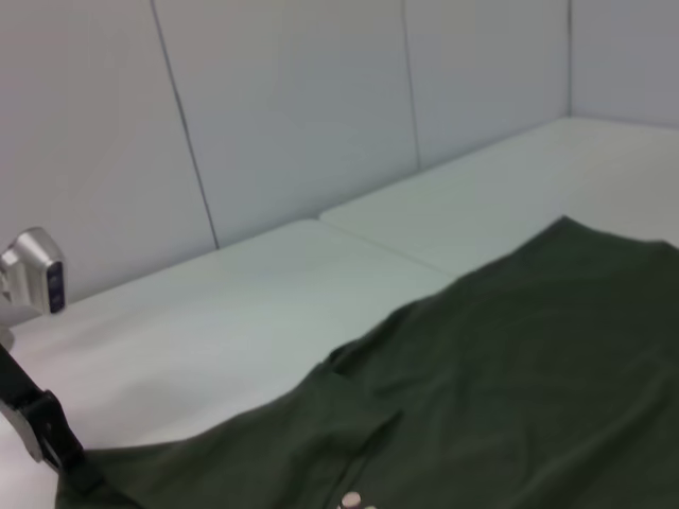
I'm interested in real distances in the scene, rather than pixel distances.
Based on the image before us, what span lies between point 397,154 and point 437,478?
0.747 metres

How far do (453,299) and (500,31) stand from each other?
0.656m

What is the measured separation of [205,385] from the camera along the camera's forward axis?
634 mm

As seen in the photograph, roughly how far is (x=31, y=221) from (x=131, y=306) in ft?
0.558

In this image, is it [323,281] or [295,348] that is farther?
[323,281]

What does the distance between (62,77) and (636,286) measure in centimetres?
70.9

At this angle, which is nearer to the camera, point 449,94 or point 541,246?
point 541,246

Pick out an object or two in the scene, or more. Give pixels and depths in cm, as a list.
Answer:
- shirt (509, 403): 52.0 cm

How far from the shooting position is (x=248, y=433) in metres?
0.518

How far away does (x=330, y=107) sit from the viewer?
102.5 cm

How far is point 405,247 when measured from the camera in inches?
33.68

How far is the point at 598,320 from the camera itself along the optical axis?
61.0 centimetres

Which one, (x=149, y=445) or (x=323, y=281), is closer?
(x=149, y=445)

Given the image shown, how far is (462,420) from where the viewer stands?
51.1 centimetres

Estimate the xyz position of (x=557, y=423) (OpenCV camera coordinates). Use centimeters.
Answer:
(16.0, 12.6, 49.0)

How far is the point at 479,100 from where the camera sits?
3.870 feet

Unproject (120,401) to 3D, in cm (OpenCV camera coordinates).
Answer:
(-22.3, 14.3, 64.2)

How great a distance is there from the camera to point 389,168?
44.27 inches
